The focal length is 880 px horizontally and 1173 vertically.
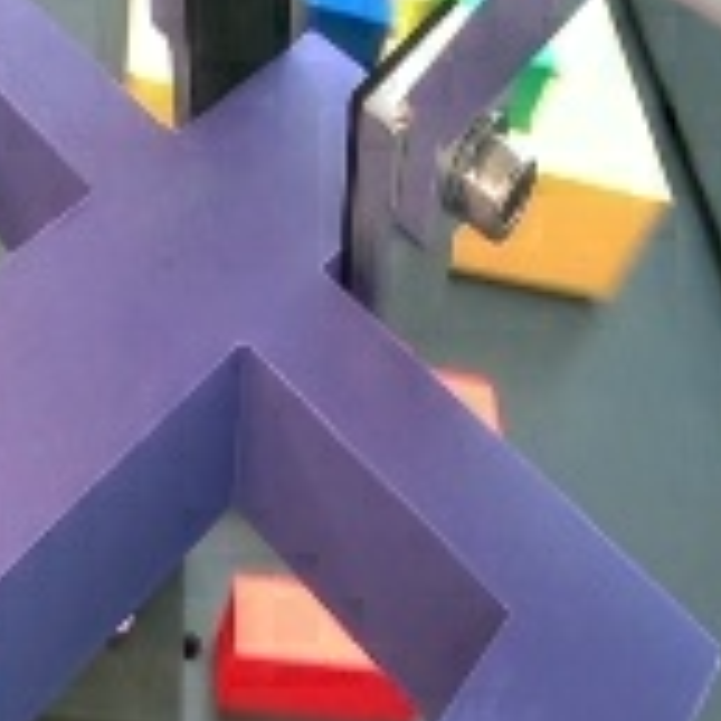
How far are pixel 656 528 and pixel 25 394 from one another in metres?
0.318

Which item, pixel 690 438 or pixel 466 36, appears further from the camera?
pixel 690 438

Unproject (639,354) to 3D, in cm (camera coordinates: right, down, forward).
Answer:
(12.9, -0.1, 42.6)

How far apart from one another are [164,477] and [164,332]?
0.048ft

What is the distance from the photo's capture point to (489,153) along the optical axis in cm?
11.8

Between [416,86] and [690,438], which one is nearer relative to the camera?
[416,86]

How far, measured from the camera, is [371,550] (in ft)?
0.386

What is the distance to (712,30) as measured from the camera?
53.7cm

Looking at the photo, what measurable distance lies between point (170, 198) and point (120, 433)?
3.4 cm

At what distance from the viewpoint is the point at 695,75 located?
53.1 cm

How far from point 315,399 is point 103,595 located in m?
0.035

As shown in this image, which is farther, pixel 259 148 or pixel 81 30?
pixel 81 30

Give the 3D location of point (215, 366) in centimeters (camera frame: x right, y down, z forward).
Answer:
(-1.9, 0.1, 11.5)

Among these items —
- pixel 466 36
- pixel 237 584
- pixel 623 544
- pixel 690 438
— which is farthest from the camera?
pixel 690 438

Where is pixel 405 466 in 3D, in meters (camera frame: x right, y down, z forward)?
(0.005, 0.010, 0.112)

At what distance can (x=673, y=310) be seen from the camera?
1.476 feet

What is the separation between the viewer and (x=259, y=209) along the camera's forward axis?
0.431ft

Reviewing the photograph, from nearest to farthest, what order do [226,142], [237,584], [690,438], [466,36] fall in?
[466,36] < [226,142] < [237,584] < [690,438]

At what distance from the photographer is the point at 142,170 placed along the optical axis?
5.18 inches

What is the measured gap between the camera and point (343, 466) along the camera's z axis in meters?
0.114

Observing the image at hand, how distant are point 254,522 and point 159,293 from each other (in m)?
0.032

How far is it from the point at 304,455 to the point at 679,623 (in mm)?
49

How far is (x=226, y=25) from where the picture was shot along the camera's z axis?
0.455 feet
